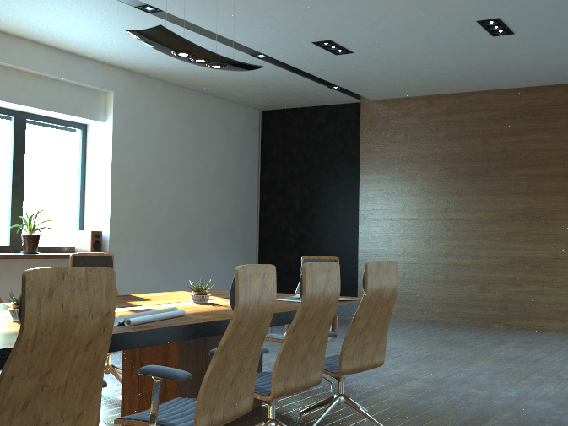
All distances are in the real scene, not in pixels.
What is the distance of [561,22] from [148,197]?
6.35m

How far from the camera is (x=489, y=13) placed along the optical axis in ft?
25.7

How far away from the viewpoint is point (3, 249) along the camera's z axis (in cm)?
981

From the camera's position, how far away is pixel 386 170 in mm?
12425

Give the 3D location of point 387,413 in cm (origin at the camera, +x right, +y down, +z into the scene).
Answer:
(76, 146, 540)

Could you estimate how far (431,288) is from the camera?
11.9m

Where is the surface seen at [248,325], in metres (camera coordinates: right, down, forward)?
(-0.16, 0.51, 3.38)

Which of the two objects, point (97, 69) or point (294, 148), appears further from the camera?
point (294, 148)

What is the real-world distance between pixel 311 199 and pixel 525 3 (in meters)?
6.42

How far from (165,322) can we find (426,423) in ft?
7.11

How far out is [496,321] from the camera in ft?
37.1

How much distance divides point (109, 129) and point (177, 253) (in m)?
2.29

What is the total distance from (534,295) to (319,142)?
15.0 ft

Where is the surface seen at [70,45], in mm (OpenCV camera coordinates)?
(-2714, -2132, 9751)

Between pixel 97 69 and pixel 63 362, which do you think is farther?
pixel 97 69

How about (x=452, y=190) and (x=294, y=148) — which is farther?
(x=294, y=148)

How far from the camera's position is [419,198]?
12095 millimetres

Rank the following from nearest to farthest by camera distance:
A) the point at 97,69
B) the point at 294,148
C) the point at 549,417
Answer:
the point at 549,417
the point at 97,69
the point at 294,148

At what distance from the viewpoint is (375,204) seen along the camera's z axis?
492 inches

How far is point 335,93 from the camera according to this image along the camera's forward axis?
1216 cm

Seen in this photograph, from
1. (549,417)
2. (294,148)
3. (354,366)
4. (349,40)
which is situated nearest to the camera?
(354,366)

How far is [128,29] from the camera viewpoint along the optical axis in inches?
350

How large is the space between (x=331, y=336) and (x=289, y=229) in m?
8.79
